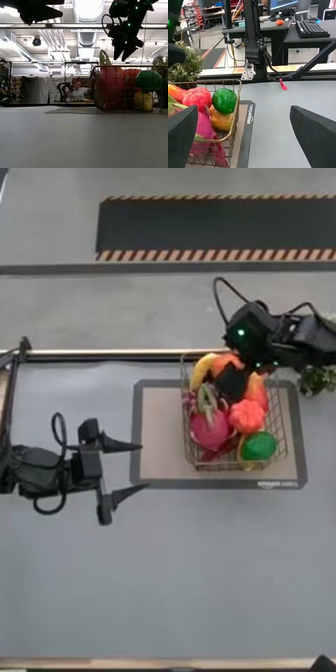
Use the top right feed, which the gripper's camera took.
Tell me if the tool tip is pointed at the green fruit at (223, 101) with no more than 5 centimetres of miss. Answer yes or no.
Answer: no
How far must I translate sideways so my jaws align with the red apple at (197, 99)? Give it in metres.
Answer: left 0.093 metres
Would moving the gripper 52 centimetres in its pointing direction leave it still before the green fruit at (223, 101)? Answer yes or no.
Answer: no
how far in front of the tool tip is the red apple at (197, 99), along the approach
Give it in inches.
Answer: 9.2 inches
